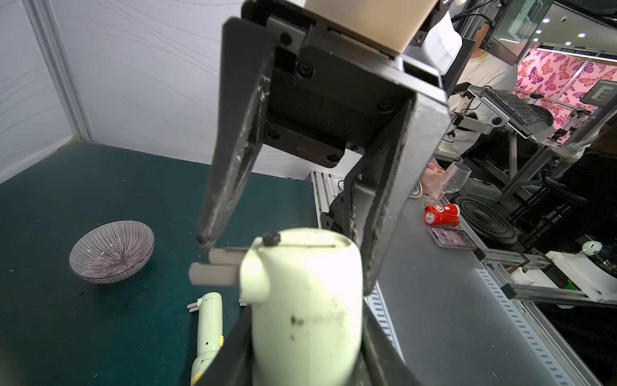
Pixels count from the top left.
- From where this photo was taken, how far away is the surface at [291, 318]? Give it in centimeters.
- I'd say 6.3 cm.
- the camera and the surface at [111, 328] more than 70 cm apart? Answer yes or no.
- no
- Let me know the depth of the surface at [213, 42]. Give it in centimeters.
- Depth: 56.1 cm.
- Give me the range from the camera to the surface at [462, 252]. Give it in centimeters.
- Roughly 66.2 cm.
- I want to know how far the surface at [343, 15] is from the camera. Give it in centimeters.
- I'd say 9.6 cm.
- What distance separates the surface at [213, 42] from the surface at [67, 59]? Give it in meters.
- Roughly 0.392 m in a straight line.
